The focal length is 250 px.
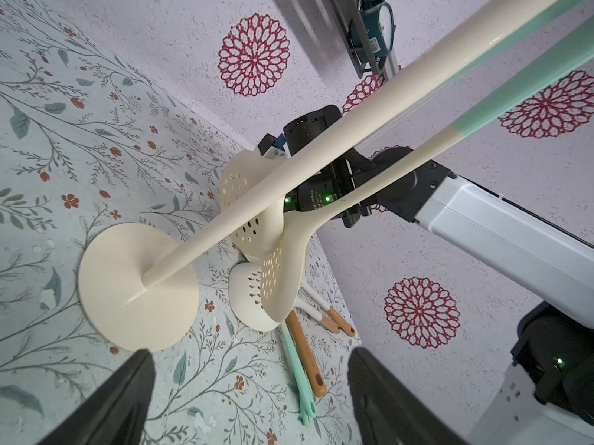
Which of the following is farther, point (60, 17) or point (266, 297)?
point (60, 17)

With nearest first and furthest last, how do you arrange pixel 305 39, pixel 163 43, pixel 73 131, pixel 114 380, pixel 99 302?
pixel 114 380 < pixel 99 302 < pixel 73 131 < pixel 163 43 < pixel 305 39

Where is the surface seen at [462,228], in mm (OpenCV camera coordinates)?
(153, 5, 264)

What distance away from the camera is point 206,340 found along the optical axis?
0.29 meters

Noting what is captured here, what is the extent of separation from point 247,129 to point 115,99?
383 mm

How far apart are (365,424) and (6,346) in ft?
0.77

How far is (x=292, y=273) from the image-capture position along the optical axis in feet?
0.68

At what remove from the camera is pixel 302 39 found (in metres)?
0.56

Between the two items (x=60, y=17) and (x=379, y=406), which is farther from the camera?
(x=60, y=17)

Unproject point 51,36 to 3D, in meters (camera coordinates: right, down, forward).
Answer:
(-0.345, -0.248, 0.298)

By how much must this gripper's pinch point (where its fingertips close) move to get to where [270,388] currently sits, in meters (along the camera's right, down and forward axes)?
(-0.024, 0.165, 0.250)

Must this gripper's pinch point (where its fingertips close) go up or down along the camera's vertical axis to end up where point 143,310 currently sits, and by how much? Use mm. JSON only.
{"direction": "down", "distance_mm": 35}

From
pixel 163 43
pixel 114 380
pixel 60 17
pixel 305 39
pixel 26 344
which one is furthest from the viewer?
pixel 305 39

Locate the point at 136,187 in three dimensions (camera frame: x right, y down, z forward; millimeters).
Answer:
(-216, -45, 303)

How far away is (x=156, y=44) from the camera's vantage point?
446 millimetres

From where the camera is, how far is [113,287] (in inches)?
8.73

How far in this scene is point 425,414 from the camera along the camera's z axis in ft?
0.24

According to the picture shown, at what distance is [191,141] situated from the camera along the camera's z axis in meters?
0.47

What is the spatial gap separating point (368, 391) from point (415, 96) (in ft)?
0.46

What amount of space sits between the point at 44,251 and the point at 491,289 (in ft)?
2.77

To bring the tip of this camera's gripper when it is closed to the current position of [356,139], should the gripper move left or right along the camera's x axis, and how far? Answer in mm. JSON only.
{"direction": "right", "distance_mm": 51}

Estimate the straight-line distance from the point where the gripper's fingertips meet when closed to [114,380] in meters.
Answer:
0.05

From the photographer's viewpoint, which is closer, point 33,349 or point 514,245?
point 33,349

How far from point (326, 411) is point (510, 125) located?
2.546 ft

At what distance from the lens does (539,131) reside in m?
0.70

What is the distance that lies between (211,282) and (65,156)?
224mm

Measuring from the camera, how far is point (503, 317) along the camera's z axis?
25.99 inches
